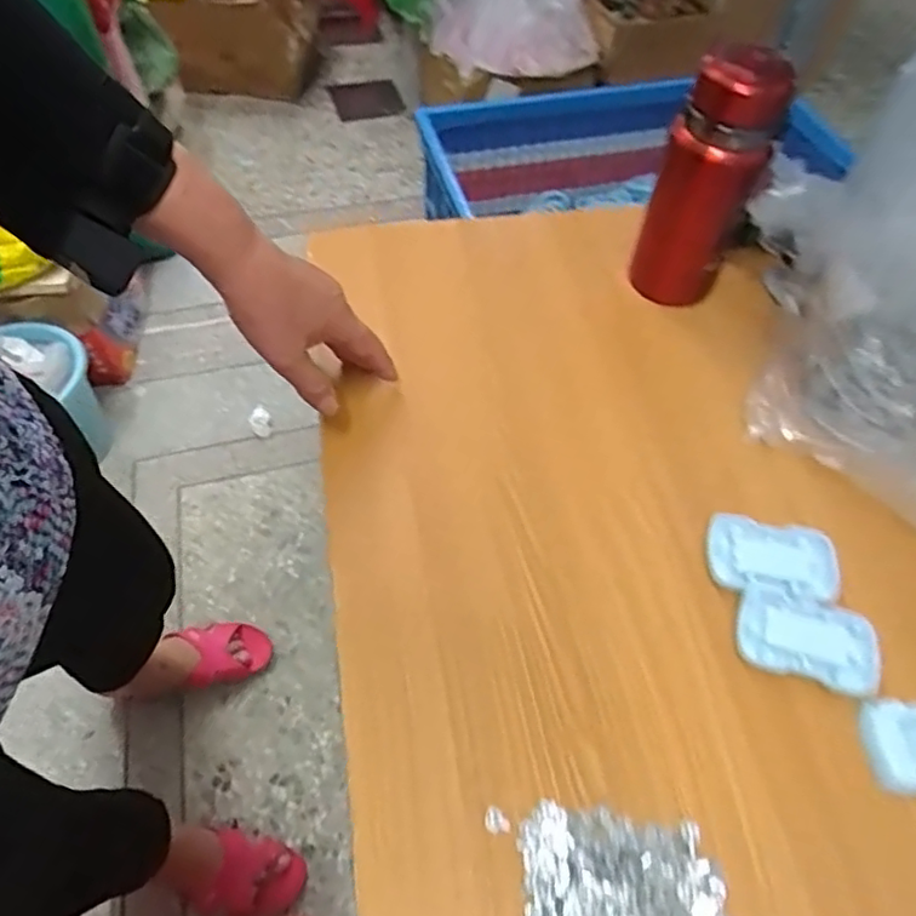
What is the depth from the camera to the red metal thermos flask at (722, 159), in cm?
57.8
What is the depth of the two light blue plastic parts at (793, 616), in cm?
47.0
